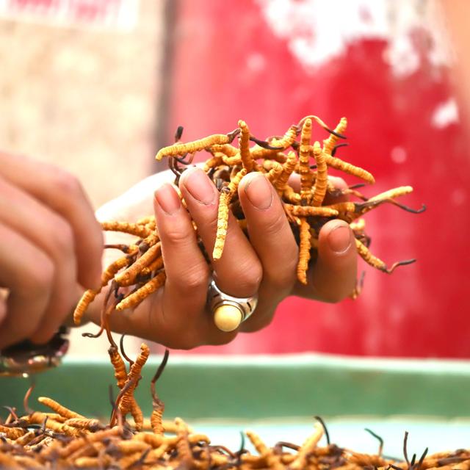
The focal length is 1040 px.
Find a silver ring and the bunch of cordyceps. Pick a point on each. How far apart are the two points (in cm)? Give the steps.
Silver ring: pixel (230, 300), depth ≈ 42.8 cm
Bunch of cordyceps: pixel (227, 180), depth ≈ 43.6 cm
Difference in the image plane ≈ 5.0 cm
Depth difference = 43.6 - 42.8 = 0.8 cm
Straight-line distance = √(difference in the image plane² + depth difference²) = √(5.0² + 0.8²) = 5.1 cm
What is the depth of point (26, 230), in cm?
30.8
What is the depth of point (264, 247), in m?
0.426
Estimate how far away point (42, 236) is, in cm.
30.9
